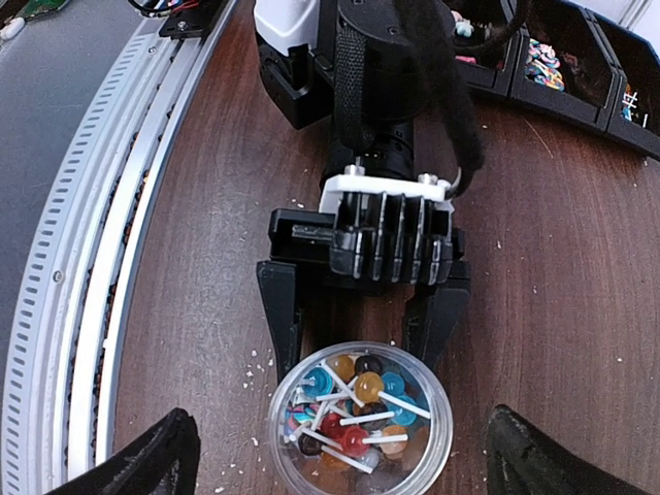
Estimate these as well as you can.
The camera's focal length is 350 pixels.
- Estimate the camera's range to the surface at (69, 47).
- about 0.35 metres
- Estimate the distance from the camera to the surface at (616, 246).
- about 0.26 metres
- Let me know the depth of the surface at (619, 103).
- about 0.25 metres
